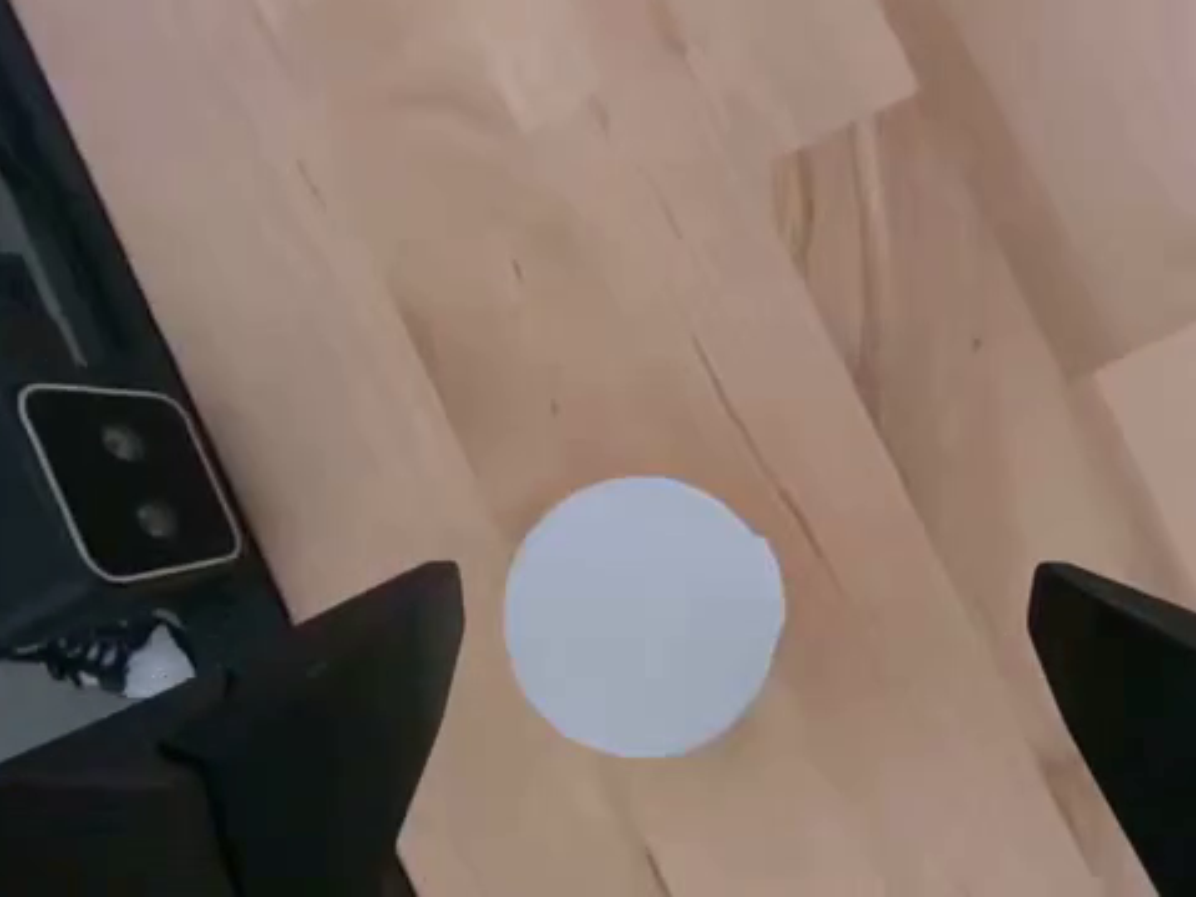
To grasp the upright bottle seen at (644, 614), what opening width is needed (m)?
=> 0.045 m
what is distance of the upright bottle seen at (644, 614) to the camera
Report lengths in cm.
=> 12.9 cm
